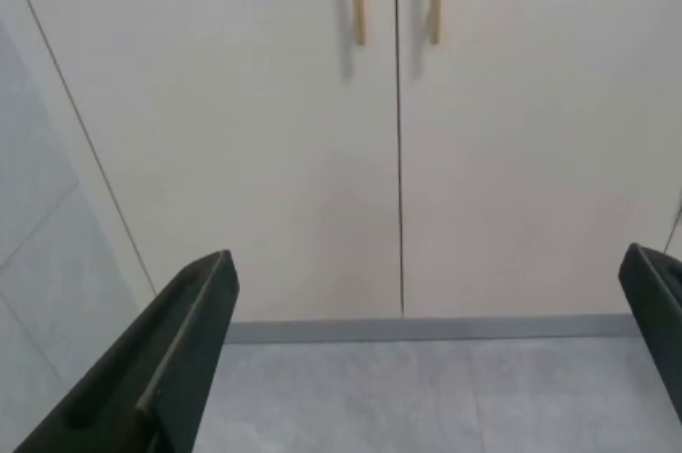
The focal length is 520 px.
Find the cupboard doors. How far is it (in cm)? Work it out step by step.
Location: (388, 138)
Edges: (98, 156), (398, 156)
Apparent span = 398 - 98 = 300 px
True span: about 39.4 cm
Depth = focal length * true span / apparent span = 520 * 39.4 / 300 = 68.3 cm
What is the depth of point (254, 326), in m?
0.98
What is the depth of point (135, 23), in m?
0.57
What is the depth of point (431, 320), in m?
0.98
